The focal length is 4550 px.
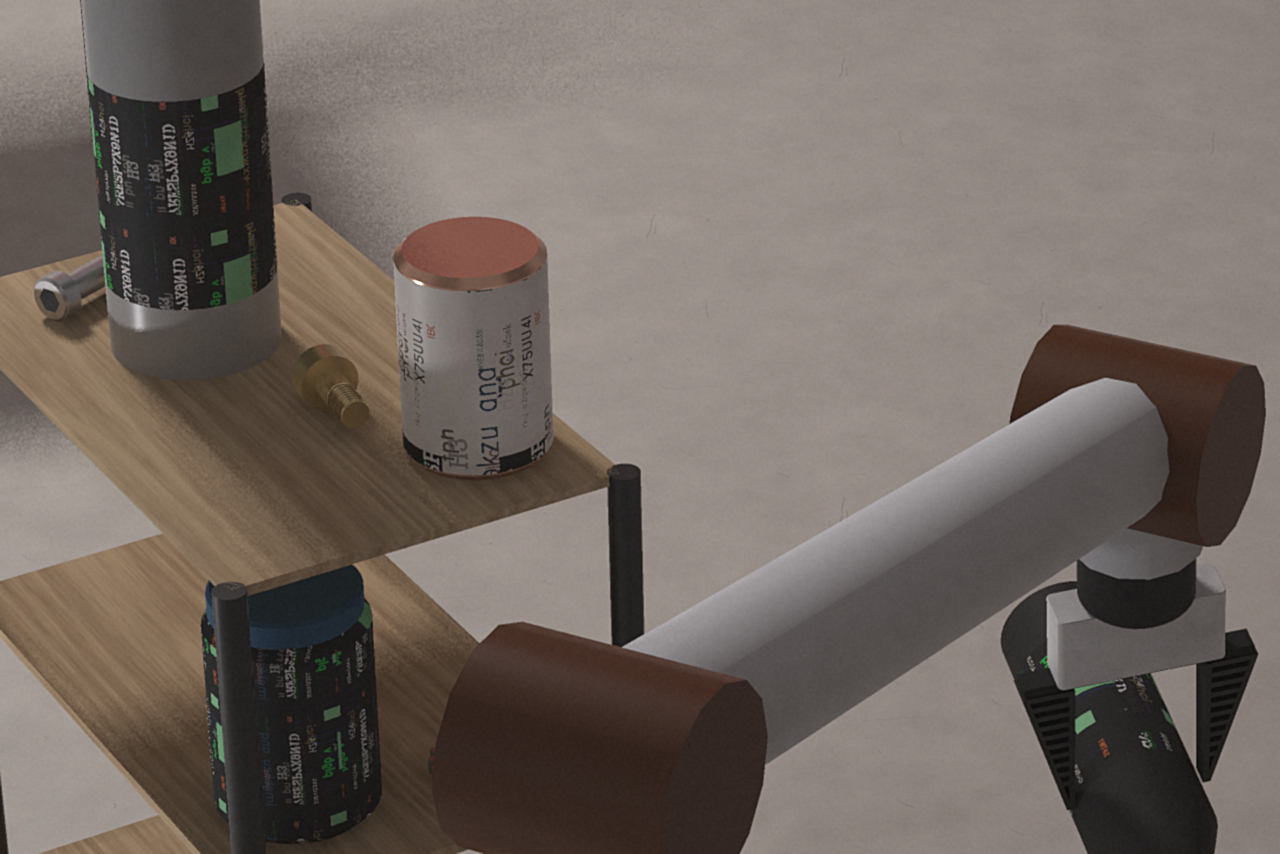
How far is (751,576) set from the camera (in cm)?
208.8

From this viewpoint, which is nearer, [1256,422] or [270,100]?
[1256,422]

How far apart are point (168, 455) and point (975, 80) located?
1.80m

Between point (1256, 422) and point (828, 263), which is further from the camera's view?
point (828, 263)

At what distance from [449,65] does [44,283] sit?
64.89 inches

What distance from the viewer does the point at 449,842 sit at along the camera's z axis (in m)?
2.26

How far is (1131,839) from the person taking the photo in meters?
2.56

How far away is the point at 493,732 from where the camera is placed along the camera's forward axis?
1913mm

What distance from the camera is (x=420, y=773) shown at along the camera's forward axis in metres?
2.31

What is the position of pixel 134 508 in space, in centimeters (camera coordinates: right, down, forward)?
(-36.7, 5.9, 330.5)

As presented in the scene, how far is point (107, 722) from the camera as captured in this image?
2.36 meters

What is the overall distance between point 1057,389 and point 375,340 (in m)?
0.37

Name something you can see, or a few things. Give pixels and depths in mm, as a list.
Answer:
- bolt [330,384]: 2252 mm

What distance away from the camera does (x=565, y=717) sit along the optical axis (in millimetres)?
1903

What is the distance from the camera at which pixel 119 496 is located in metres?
3.32

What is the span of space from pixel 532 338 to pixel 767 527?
1095 millimetres

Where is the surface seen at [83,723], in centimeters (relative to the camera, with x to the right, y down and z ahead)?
(-28.9, 15.4, 236.3)

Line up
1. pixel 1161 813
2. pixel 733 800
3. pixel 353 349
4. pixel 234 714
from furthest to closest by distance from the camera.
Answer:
pixel 1161 813 > pixel 353 349 > pixel 234 714 > pixel 733 800
